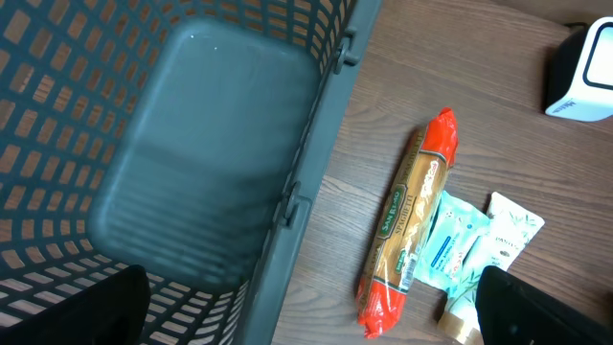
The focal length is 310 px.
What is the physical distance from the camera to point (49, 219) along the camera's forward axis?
1.086 feet

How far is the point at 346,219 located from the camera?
451 millimetres

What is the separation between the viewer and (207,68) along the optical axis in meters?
0.452

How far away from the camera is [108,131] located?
1.268ft

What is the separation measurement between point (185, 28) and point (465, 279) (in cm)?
52.6

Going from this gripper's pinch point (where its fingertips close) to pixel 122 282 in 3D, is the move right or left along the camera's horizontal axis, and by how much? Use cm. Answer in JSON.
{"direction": "left", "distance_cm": 4.9}

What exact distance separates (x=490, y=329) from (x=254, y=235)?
0.358 meters

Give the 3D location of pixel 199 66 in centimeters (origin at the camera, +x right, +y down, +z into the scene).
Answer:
(-15.8, -15.6, 45.2)

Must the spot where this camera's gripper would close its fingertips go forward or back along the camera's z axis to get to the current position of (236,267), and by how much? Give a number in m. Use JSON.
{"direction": "forward", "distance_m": 0.316}

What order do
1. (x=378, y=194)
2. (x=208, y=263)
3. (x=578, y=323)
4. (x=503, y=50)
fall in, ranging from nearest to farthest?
(x=578, y=323) → (x=208, y=263) → (x=378, y=194) → (x=503, y=50)

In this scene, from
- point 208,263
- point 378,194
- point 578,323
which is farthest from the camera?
point 378,194

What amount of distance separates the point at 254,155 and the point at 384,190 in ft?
0.643

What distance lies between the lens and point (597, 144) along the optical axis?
0.489 m

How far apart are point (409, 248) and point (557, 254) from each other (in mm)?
256

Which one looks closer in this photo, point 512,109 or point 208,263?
point 208,263

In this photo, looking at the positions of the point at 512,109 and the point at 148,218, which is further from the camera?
the point at 512,109

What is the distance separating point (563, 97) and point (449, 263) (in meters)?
0.296

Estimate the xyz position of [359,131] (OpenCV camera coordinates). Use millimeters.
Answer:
(78, -63, 472)

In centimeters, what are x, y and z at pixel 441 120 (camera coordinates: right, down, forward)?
(17.6, -7.1, 41.3)

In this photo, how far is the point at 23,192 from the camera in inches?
11.87

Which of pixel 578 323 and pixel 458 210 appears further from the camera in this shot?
pixel 458 210

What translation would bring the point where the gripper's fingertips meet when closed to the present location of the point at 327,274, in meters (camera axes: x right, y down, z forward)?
(0.027, 0.109, 0.342)

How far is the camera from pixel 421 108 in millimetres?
482

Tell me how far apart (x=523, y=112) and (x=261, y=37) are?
0.425m

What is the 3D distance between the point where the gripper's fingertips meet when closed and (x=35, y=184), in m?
0.335

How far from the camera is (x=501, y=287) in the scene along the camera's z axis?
0.268 feet

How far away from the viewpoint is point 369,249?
446 mm
